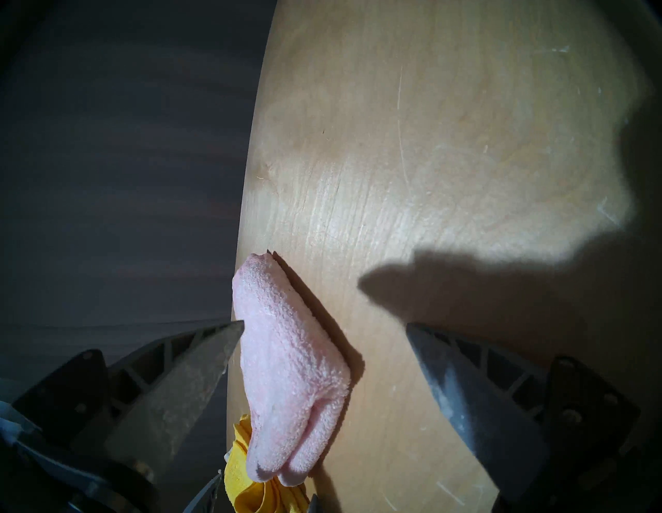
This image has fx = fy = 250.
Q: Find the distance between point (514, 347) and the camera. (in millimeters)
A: around 77 millimeters
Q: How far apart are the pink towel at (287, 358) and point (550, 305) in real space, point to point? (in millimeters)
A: around 141 millimeters
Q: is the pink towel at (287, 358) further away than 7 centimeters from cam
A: yes
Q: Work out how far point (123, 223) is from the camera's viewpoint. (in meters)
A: around 0.762 meters
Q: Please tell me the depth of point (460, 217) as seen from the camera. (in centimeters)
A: around 9.5 centimeters
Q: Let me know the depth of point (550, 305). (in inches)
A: around 2.7 inches
